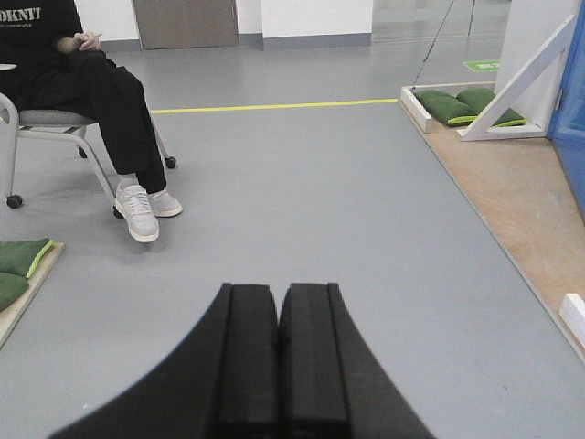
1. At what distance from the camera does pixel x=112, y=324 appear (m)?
around 1.31 m
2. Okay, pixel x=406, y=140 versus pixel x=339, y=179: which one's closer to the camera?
pixel x=339, y=179
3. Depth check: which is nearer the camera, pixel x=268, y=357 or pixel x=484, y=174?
pixel x=268, y=357
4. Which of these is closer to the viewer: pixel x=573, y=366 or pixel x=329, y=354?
pixel x=329, y=354
